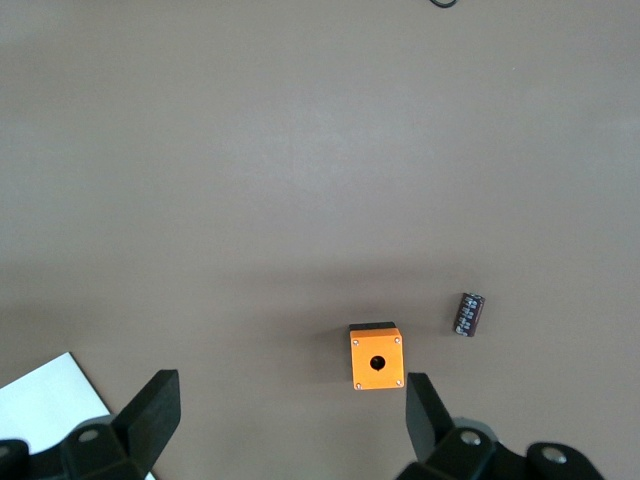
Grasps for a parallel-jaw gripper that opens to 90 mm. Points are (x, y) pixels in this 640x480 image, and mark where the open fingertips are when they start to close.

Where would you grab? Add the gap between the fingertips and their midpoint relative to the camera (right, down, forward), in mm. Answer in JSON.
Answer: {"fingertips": [[444, 307], [489, 317]], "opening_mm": 71, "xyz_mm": [222, 109, 594]}

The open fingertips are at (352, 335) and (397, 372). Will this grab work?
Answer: No

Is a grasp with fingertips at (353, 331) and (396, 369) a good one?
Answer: No

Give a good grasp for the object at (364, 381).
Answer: [[345, 356], [405, 351]]

